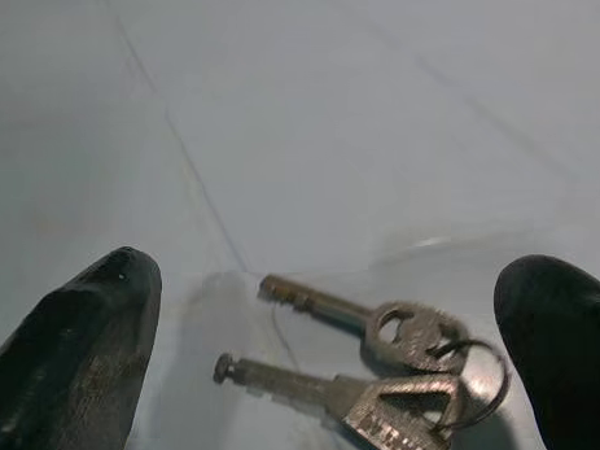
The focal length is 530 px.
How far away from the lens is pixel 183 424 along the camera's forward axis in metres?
0.114

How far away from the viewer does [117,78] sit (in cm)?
23.5

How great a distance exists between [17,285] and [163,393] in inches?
2.35

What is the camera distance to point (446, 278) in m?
0.139

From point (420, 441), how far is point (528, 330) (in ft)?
0.105

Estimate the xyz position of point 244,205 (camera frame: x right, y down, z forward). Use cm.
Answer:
(-1.8, -0.6, 16.7)

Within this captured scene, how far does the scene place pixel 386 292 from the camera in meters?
0.138

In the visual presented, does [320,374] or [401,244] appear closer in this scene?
[320,374]

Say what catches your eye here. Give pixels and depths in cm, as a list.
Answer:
- keys (386, 429): 10.9 cm

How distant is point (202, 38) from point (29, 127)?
0.096 m

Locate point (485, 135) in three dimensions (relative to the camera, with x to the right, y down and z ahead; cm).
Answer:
(6.5, -3.1, 18.8)

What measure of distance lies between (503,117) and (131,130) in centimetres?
14.0

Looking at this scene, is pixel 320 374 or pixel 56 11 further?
pixel 56 11

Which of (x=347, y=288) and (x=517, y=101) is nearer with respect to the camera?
(x=347, y=288)

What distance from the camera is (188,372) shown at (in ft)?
0.407

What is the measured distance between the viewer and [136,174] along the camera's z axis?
0.598ft

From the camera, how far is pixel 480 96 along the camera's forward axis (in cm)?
20.7

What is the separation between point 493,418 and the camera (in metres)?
0.110
